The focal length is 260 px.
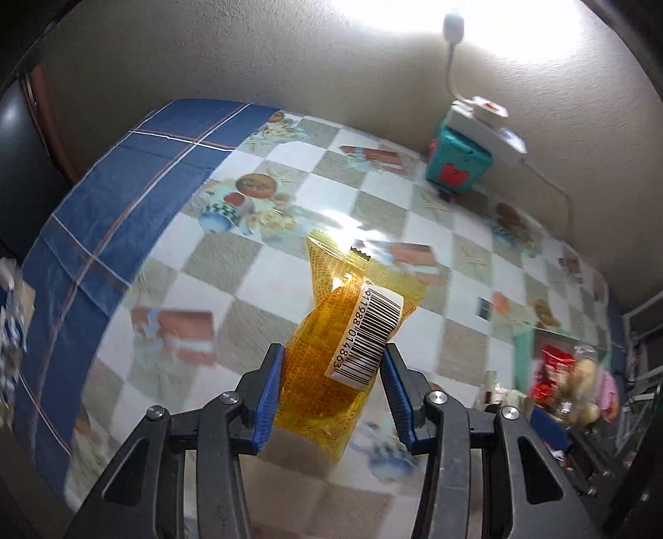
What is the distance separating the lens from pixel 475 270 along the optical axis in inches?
10.97

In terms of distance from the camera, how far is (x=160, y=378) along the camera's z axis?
16.8cm

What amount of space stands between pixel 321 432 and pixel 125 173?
1.322ft

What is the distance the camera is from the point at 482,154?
0.265m

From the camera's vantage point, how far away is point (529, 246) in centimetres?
33.1

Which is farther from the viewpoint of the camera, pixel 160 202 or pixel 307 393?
pixel 160 202

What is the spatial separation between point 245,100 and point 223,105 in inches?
1.83

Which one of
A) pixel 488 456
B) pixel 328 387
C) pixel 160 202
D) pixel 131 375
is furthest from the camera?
pixel 160 202

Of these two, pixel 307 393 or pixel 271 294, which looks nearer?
pixel 307 393

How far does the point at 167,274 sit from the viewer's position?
0.208 meters

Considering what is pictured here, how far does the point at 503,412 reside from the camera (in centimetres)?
6.1

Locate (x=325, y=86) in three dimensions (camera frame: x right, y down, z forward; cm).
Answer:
(-0.9, -32.3, 32.1)

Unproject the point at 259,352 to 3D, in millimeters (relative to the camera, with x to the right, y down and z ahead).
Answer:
(-58, 55, 197)

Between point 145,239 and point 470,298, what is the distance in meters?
0.366

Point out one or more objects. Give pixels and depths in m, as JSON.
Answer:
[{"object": "translucent yellow barcoded packet", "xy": [332, 357], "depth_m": 0.109}]

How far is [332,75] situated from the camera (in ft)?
0.991

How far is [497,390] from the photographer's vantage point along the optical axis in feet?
0.702

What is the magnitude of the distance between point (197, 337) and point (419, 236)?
0.840 feet
